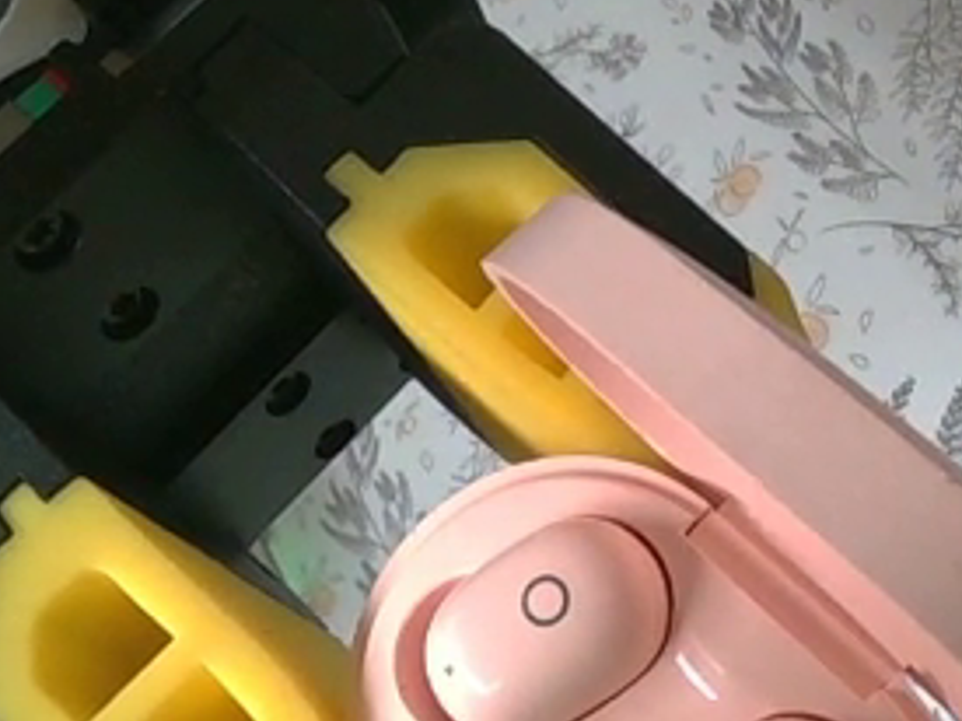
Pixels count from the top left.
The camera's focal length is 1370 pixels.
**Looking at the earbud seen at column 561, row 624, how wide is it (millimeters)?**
14

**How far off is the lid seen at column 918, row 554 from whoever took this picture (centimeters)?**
7.7

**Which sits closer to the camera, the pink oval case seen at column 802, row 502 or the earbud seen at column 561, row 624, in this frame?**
pink oval case

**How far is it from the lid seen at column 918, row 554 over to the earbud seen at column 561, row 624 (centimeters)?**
4.0

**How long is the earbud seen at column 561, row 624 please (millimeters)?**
21

